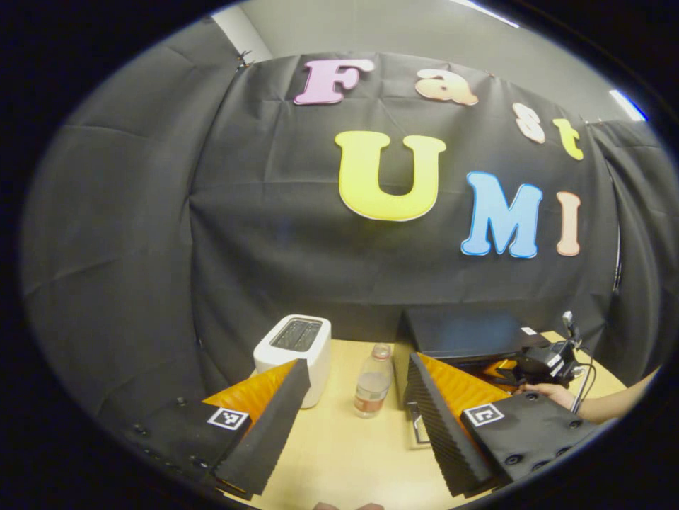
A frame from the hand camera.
Prompt: From the camera, how far is the spot at pixel (337,250)? [centimeters] No need to be exact. Reply in plain English.
Response: I'd say 69cm.

Prompt: camera to the spot at pixel (248,137) longer than camera to the white toaster? Return a boolean.
Response: true

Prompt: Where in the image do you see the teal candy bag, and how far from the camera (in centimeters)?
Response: I can't spot any teal candy bag.

